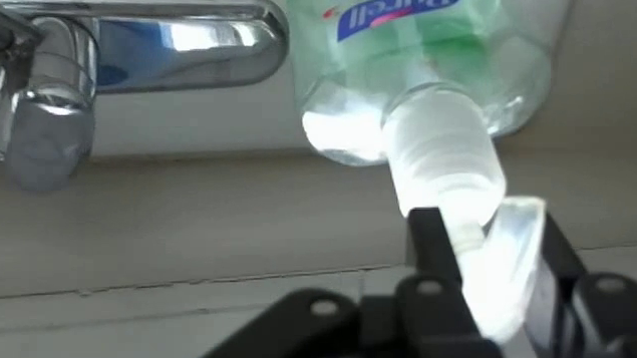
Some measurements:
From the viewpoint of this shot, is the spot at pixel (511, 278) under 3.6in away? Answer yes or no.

no

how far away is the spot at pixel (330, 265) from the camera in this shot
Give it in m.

That's 0.444m.

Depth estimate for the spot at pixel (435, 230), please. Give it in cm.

Estimated at 15.1cm.

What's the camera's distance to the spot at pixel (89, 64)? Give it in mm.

Maybe 379mm.

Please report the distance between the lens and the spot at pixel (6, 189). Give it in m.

The camera is 0.436m from the spot at pixel (6, 189).

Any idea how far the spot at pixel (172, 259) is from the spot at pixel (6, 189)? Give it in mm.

The distance is about 107mm.

